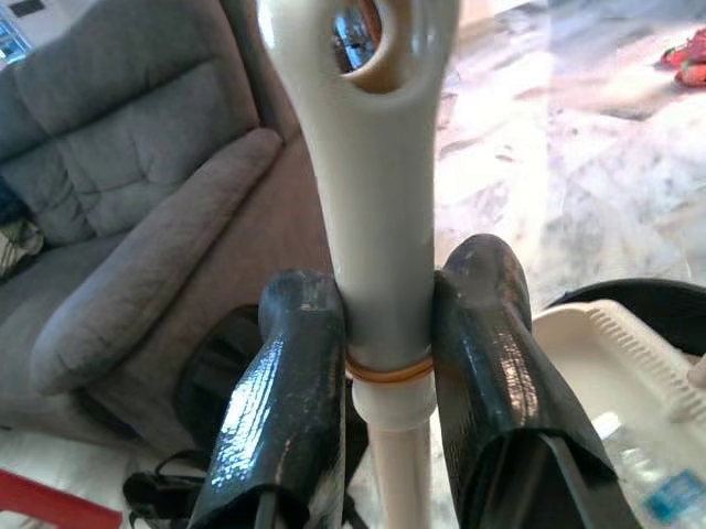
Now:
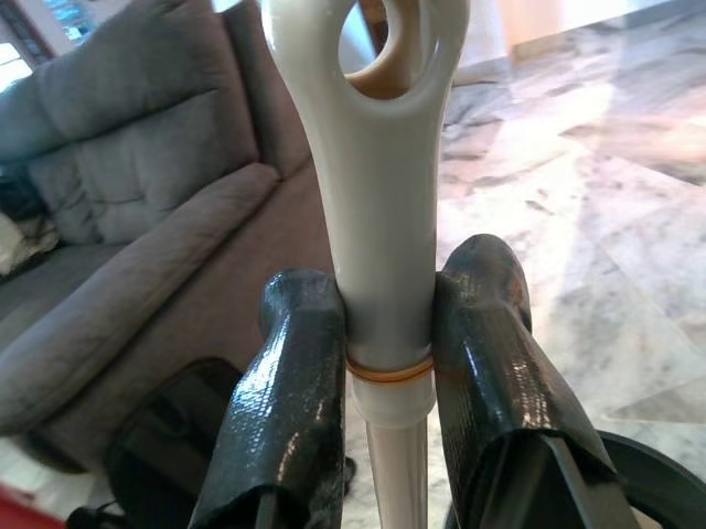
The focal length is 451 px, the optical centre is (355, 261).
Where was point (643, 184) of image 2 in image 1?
[596, 127]
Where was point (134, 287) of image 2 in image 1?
[173, 240]
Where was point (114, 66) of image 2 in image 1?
[114, 43]
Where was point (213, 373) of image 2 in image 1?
[256, 316]
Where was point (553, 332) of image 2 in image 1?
[546, 253]
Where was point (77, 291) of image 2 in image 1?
[113, 254]
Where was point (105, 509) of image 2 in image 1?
[159, 471]
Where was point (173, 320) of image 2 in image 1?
[212, 270]
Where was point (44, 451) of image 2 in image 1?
[92, 419]
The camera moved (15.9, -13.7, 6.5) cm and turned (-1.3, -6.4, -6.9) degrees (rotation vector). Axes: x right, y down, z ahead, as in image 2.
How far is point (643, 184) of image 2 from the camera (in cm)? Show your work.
Match in image 1: (596, 127)
Lens distortion: small
With the camera's turn undone = (596, 127) rotated by (1.3, 6.4, 6.9) degrees = (684, 141)
Disparity in y = 141 - 184 = -43 px
Pixels from centre = 141 - 261 = -120 px
Depth = (focal length * move down - pixels from centre * move ahead) / disparity = (451 * (-13.7) - (-120) * 6.5) / (-43) = (-6178.7 - (-780)) / (-43) = -5398.7 / (-43) = 125.6 cm
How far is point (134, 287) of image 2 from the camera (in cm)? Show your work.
Match in image 1: (173, 240)
Lens distortion: small
With the camera's turn undone = (173, 240) rotated by (1.3, 6.4, 6.9) degrees = (233, 213)
Disparity in x = 233 - 134 = 99 px
Pixels from centre = 233 - 355 = -122 px
Depth = (focal length * move right - pixels from centre * move ahead) / disparity = (451 * 15.9 - (-122) * 6.5) / 99 = (7170.9 - (-793)) / 99 = 7963.9 / 99 = 80.4 cm
